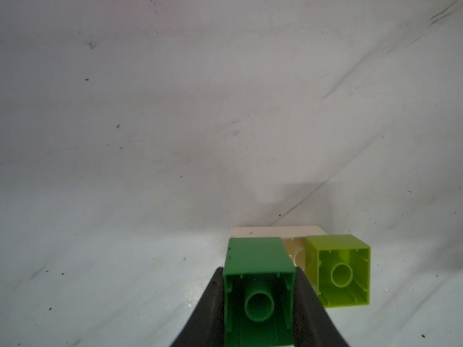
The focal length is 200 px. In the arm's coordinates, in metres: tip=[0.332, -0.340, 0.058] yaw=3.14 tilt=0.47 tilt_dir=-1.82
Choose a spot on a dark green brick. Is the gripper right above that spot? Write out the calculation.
Dark green brick: pixel (255, 255)
Going straight down, the gripper lands at: (260, 279)
Error right in the image ≈ -0.002 m
Error up in the image ≈ 0.011 m
Image right, in the arm's axes = (cos(yaw), sin(yaw)) = (cos(3.14), sin(3.14)) = (-1.000, 0.002)
Image up, in the arm's axes = (-sin(yaw), cos(yaw)) = (-0.002, -1.000)
Move = error right × image right + error up × image up = -0.002 × (-1.000, 0.002) + 0.011 × (-0.002, -1.000) = (0.002, -0.011) m
New position = tip + move = (0.332, -0.340) + (0.002, -0.011) = (0.334, -0.351) m
Distance to move = √(0.002² + (-0.011)²) = 0.011 m
Lined up (within 0.02 m)? 0.011 < 0.02, so yes
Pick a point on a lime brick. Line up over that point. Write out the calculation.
Lime brick: pixel (340, 270)
Going straight down, the gripper lands at: (260, 279)
Error right in the image ≈ 0.046 m
Error up in the image ≈ -0.003 m
Image right, in the arm's axes = (cos(yaw), sin(yaw)) = (cos(3.14), sin(3.14)) = (-1.000, 0.002)
Image up, in the arm's axes = (-sin(yaw), cos(yaw)) = (-0.002, -1.000)
Move = error right × image right + error up × image up = 0.046 × (-1.000, 0.002) + (-0.003) × (-0.002, -1.000) = (-0.046, 0.003) m
New position = tip + move = (0.332, -0.340) + (-0.046, 0.003) = (0.286, -0.337) m
Distance to move = √((-0.046)² + 0.003²) = 0.046 m
Lined up before moving (within 0.02 m)? 0.046 ≥ 0.02, so no
